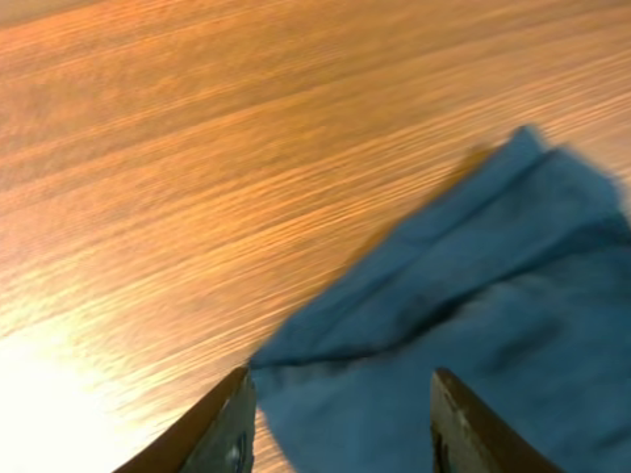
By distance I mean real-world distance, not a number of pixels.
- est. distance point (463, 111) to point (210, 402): 223 millimeters.
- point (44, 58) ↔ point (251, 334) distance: 192 millimeters.
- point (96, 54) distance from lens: 248 millimeters.
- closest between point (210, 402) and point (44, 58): Point (210, 402).
